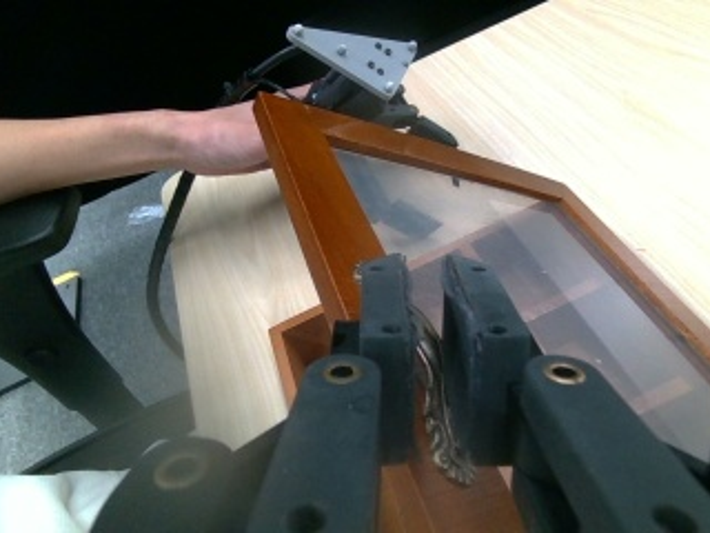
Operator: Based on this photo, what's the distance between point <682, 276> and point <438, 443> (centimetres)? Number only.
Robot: 27.8
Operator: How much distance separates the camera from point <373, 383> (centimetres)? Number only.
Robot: 6.8
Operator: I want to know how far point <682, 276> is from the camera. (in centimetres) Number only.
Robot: 29.4
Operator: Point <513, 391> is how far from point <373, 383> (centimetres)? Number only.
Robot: 2.4
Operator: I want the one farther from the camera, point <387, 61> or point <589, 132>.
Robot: point <589, 132>
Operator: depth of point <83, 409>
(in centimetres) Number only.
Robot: 53.8
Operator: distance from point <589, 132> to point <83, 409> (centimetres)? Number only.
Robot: 57.8
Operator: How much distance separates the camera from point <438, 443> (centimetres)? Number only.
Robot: 9.5
